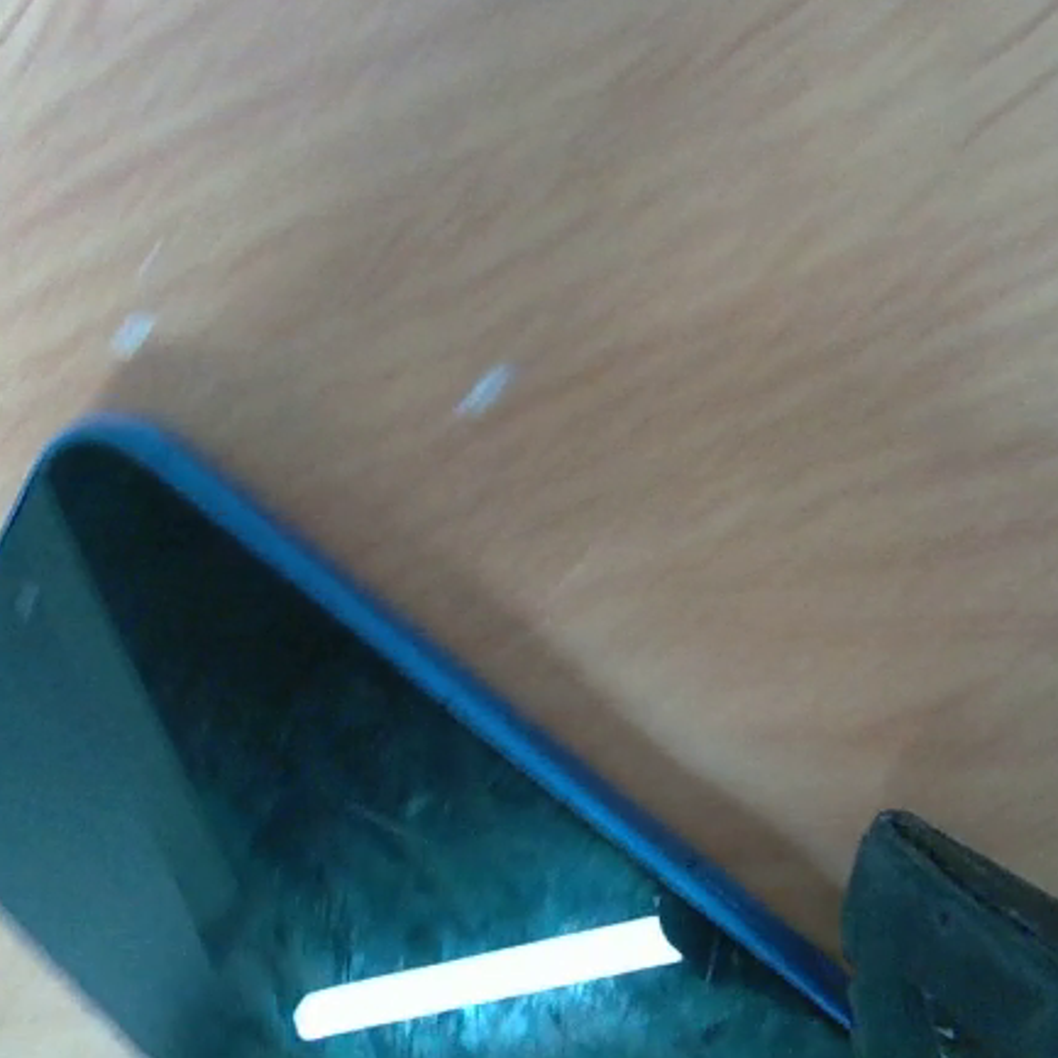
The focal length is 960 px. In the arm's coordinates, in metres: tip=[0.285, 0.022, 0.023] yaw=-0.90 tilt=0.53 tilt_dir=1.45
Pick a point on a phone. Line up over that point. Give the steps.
Phone: at (287, 844)
Spot straight below the gripper: (444, 795)
Error right in the picture: about -0.019 m
Error up in the picture: about -0.009 m
Picture right, in the arm's axes = (cos(yaw), sin(yaw)) = (cos(-0.90), sin(-0.90)) = (0.622, -0.783)
Picture up, in the arm's axes = (-sin(yaw), cos(yaw)) = (0.783, 0.622)
Move = error right * picture right + error up * picture up = -0.019 * (0.622, -0.783) + (-0.009) * (0.783, 0.622) = (-0.019, 0.009) m
New position = tip + move = (0.285, 0.022) + (-0.019, 0.009) = (0.266, 0.031) m
Distance to move = sqrt((-0.019)^2 + 0.009^2) = 0.021 m
Lined up before moving (within 0.02 m)? 0.021 >= 0.02, so no
